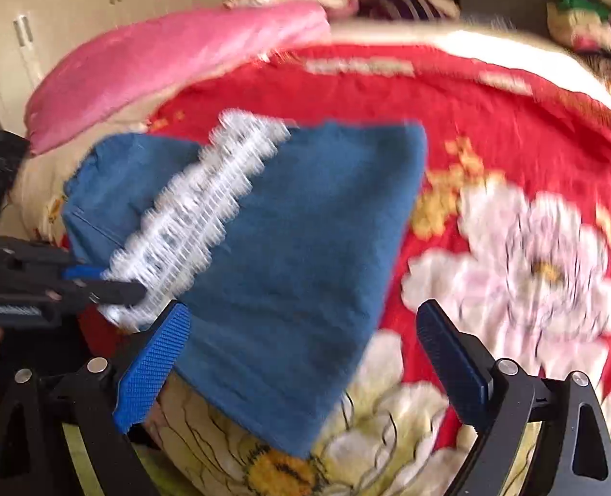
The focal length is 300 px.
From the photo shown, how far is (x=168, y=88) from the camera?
23.91 inches

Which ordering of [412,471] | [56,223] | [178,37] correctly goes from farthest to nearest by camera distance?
1. [178,37]
2. [56,223]
3. [412,471]

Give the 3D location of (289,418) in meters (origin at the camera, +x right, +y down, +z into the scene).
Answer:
(-0.006, 0.072, 0.111)

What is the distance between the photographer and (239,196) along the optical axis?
20.1 centimetres

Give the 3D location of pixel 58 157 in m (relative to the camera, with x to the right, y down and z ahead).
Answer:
(-0.507, -0.175, 0.435)

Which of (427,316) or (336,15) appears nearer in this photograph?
(427,316)

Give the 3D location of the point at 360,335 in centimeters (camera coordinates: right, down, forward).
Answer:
(2.5, 4.1, 13.2)

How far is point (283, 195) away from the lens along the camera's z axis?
7.59 inches

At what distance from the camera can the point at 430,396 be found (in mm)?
118

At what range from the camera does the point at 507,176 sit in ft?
0.661

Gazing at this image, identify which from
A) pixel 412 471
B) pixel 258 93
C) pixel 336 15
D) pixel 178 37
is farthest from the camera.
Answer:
pixel 336 15

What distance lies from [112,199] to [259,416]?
229mm

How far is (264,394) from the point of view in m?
0.119

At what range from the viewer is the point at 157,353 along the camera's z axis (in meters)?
0.084

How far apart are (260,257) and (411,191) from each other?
100 mm

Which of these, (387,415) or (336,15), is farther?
(336,15)

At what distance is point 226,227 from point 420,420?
159 millimetres

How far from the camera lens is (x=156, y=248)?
18.2cm

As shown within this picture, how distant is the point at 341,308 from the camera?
140 millimetres

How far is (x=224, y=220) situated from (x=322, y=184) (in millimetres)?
69

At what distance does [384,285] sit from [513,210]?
0.120 meters

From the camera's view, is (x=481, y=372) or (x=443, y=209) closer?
(x=481, y=372)

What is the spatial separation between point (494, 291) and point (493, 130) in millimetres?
215
